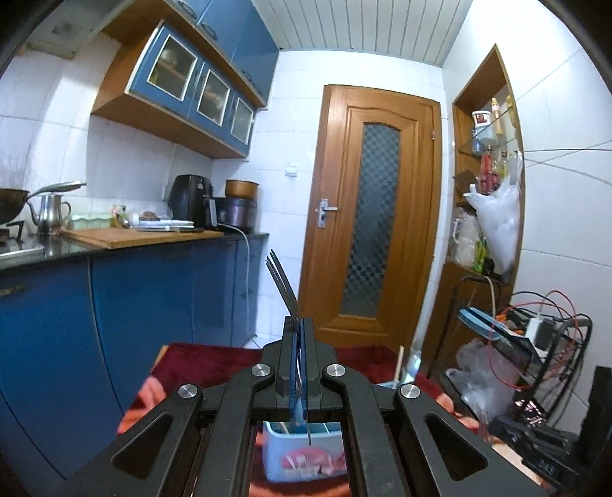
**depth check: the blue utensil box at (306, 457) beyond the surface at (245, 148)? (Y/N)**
N

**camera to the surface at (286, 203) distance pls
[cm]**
155.2 cm

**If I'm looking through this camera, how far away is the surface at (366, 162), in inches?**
53.6 in

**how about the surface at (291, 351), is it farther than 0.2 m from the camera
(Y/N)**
N

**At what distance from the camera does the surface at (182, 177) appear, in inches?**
41.5 in

